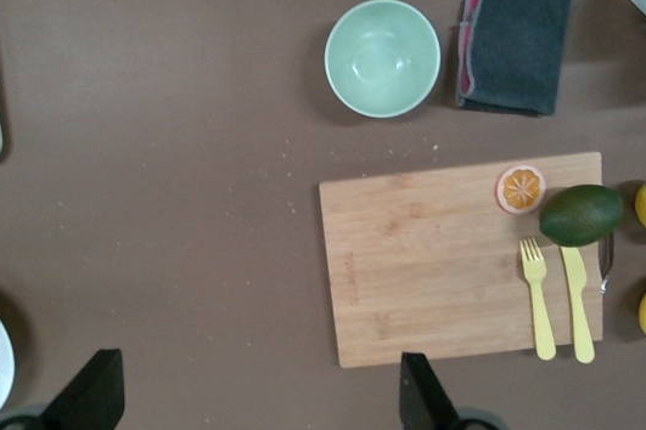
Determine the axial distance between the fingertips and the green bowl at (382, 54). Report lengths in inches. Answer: It's 15.0 inches.
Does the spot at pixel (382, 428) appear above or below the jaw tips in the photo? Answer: In the photo, the spot at pixel (382, 428) is below the jaw tips.
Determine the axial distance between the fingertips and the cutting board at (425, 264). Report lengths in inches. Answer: It's 15.5 inches.
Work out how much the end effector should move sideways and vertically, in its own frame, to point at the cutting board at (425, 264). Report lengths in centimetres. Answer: It's 16.8 centimetres to the right and 7.2 centimetres down.
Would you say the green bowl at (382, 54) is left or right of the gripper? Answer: Pretty sure it's right.
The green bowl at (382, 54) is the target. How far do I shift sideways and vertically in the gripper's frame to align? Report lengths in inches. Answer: The in-plane displacement from the gripper axis to the green bowl at (382, 54) amounts to 4.3 inches to the right and 6.8 inches up.
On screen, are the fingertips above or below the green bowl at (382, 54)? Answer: The fingertips appear below the green bowl at (382, 54) in the photo.
